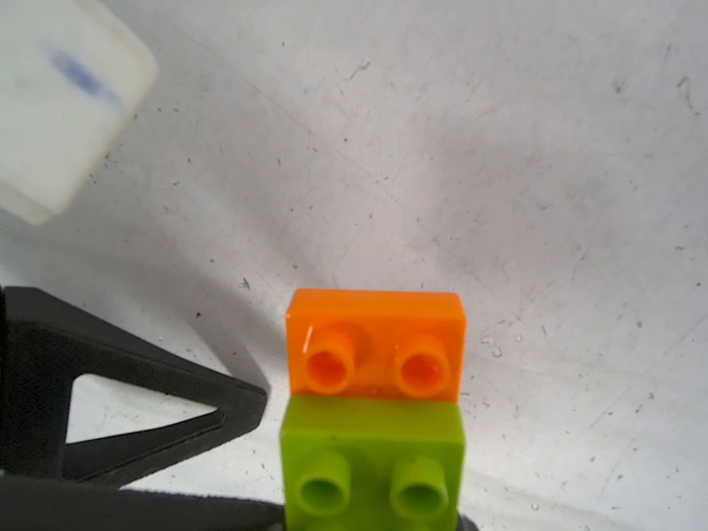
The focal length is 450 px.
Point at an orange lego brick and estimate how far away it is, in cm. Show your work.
Position in the image: (369, 343)
Edge pixels: (288, 340), (463, 348)
Size in the image = sqrt((463 - 288)^2 + (348 - 340)^2) = 175 px
True size ≈ 3.3 cm
Distance from the camera = focal length * true size / size in the image = 450 * 3.3 / 175 = 8.5 cm
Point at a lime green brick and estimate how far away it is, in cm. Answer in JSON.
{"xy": [374, 455], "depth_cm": 8.0}
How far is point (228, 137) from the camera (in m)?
0.134
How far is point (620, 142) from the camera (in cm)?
12.7
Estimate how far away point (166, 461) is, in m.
0.146
